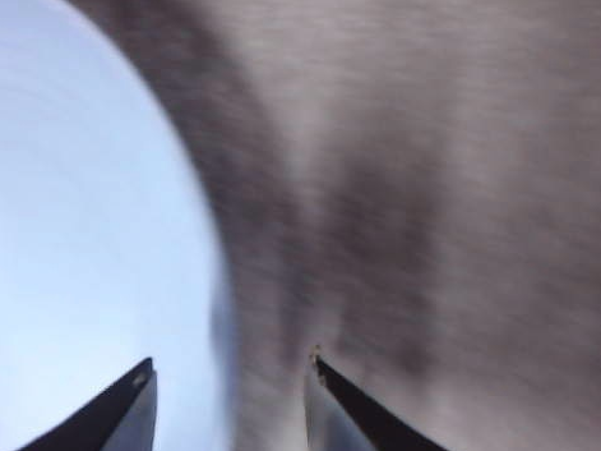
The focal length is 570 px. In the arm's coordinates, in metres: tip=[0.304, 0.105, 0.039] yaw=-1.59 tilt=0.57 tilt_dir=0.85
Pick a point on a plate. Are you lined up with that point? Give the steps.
Plate: pixel (19, 244)
Spot straight below the gripper: (289, 372)
Offset right in the picture ≈ -0.089 m
Offset up in the picture ≈ 0.033 m
Picture right, in the arm's axes = (cos(yaw), sin(yaw)) = (cos(-1.59), sin(-1.59)) = (-0.019, -1.000)
Picture up, in the arm's axes = (-sin(yaw), cos(yaw)) = (1.000, -0.019)
Move = offset right × picture right + offset up × picture up = -0.089 × (-0.019, -1.000) + 0.033 × (1.000, -0.019) = (0.035, 0.088) m
Goal = tip + move = (0.304, 0.105) + (0.035, 0.088) = (0.339, 0.193) m
Length of the move = √(0.035² + 0.088²) = 0.095 m
Lined up (within 0.02 m)? 0.095 ≥ 0.02, so no
